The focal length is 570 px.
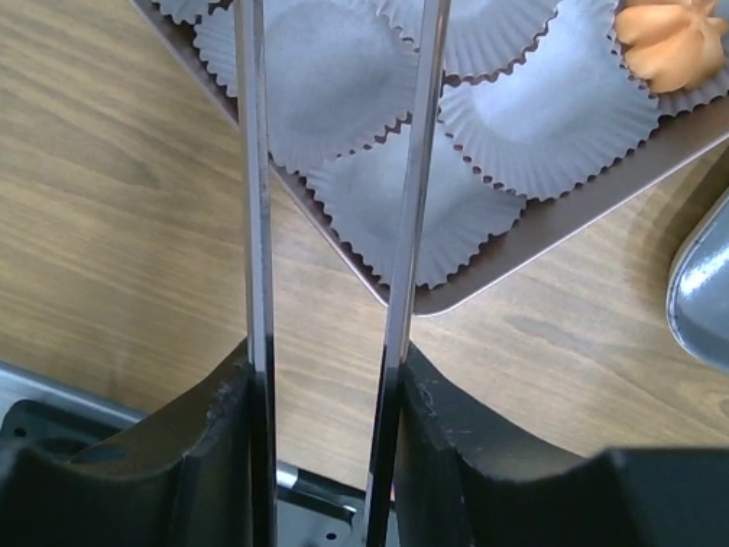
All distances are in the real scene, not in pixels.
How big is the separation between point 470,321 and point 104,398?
0.193 m

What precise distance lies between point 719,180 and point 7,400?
0.359 metres

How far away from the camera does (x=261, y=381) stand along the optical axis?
121 mm

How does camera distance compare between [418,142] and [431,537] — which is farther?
[418,142]

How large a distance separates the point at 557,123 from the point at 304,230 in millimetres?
114

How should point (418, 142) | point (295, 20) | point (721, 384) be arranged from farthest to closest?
point (721, 384) → point (295, 20) → point (418, 142)

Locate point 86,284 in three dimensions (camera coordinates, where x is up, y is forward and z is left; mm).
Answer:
(-5, 257, 131)

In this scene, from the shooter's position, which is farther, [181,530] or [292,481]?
[292,481]

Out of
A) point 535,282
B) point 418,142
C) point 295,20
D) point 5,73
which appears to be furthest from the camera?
point 535,282

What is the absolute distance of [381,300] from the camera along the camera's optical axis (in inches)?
7.98

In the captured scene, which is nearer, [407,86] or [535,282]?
[407,86]

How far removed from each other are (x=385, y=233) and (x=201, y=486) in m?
0.163

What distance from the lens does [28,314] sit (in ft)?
0.861

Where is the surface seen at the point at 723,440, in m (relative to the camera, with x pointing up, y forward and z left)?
(-0.094, 0.326, -0.202)

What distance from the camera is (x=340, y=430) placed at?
0.306 metres

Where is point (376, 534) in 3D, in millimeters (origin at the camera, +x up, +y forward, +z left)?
(-55, 119, -3)

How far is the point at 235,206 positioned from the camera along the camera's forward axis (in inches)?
9.64

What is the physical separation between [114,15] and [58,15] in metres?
0.021

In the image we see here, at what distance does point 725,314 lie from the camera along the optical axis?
0.282m

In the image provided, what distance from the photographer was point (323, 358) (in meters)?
0.284

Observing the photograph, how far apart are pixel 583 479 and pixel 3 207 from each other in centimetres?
26.7

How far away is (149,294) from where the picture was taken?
0.262m

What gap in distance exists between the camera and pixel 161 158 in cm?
23.4
